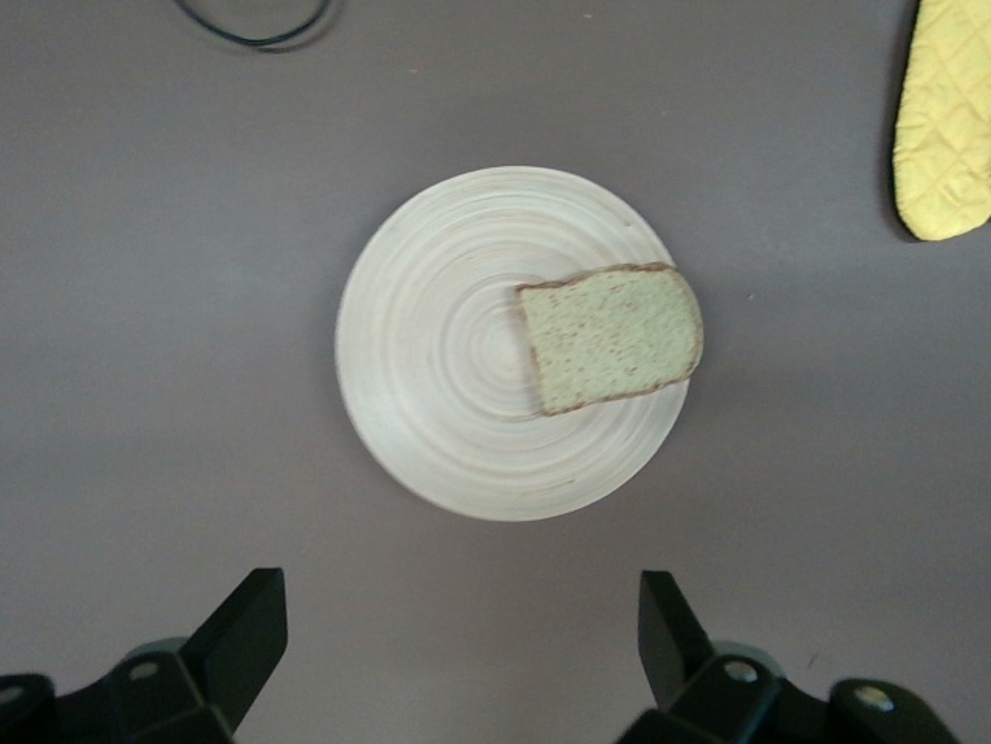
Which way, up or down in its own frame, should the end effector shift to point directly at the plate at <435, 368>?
up

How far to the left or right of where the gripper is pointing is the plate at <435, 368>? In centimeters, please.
4.8 cm left

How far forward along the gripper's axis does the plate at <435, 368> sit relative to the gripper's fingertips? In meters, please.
0.377 m

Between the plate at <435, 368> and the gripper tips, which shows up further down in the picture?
the gripper tips

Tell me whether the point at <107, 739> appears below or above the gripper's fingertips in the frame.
below

